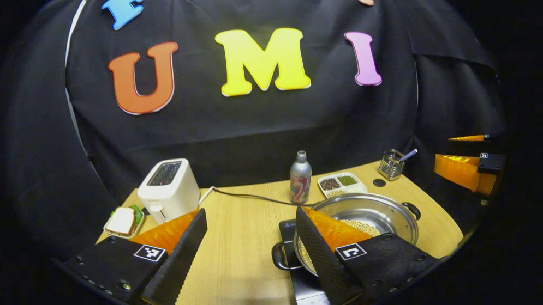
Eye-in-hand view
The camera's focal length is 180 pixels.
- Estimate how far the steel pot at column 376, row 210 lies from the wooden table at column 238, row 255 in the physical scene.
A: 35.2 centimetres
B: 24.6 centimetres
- A: 35.2 centimetres
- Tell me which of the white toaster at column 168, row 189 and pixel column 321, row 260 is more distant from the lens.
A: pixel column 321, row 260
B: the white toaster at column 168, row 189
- B: the white toaster at column 168, row 189
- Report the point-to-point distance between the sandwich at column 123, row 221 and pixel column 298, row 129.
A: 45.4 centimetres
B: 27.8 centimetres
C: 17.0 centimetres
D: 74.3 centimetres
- D: 74.3 centimetres
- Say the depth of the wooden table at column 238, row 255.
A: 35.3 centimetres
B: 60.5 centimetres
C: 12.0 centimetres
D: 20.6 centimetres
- A: 35.3 centimetres
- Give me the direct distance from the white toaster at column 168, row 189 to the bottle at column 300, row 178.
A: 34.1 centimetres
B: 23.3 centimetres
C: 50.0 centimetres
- A: 34.1 centimetres
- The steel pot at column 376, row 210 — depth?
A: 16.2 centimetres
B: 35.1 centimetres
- B: 35.1 centimetres
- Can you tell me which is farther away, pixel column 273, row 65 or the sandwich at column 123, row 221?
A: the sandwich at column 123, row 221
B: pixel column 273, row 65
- B: pixel column 273, row 65
